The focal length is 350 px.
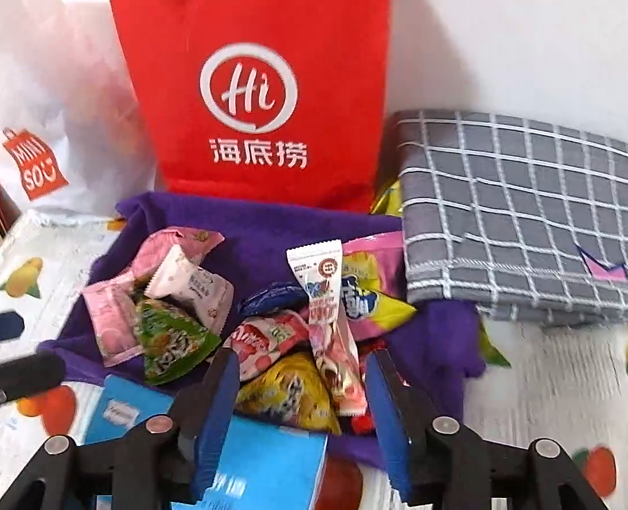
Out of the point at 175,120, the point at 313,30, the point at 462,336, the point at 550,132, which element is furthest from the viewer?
the point at 550,132

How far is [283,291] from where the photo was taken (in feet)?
0.902

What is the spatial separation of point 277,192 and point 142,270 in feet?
0.489

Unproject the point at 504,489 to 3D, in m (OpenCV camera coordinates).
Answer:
(0.046, 0.054, 0.060)

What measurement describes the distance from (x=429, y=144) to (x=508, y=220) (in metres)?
0.115

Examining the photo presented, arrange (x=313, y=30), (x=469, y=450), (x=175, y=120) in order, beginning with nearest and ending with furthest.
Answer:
1. (x=469, y=450)
2. (x=313, y=30)
3. (x=175, y=120)

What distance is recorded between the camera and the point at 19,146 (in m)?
0.282

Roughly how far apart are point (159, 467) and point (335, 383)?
0.175 m

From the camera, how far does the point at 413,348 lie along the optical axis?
27.4 centimetres

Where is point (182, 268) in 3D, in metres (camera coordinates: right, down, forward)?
(-0.106, 0.010, 0.269)

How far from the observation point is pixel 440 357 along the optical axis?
0.813 feet

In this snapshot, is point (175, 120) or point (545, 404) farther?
point (175, 120)

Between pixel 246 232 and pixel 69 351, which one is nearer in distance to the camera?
pixel 69 351

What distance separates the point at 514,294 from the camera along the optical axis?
0.257 m

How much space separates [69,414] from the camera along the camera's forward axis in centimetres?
22.9

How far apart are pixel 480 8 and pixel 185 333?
1.345 ft

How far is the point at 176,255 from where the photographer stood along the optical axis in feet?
0.911

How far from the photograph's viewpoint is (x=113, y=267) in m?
0.303

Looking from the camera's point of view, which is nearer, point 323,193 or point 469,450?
point 469,450

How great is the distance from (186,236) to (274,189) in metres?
0.099

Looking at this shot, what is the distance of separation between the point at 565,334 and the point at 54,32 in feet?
1.902

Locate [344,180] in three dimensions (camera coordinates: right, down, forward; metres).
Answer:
(0.028, -0.069, 0.322)

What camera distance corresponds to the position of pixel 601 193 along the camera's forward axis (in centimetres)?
31.1
